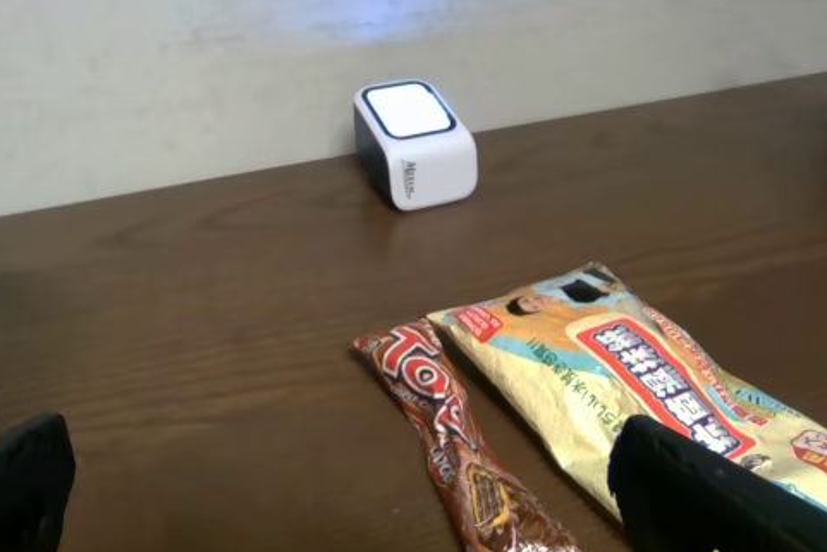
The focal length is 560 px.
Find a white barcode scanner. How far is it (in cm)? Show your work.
Position in the image: (415, 143)
Opposite edges: (362, 154), (468, 131)
Size in pixels = sqrt((468 - 362)**2 + (154 - 131)**2) = 108 px
Actual size ~ 10.2 cm
Distance from the camera = focal length * actual size / size in pixels = 560 * 10.2 / 108 = 52.9 cm
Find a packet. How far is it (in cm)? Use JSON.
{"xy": [592, 361], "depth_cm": 28.2}
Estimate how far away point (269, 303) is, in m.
0.412
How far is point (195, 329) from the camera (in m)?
0.392
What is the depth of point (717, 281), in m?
0.401
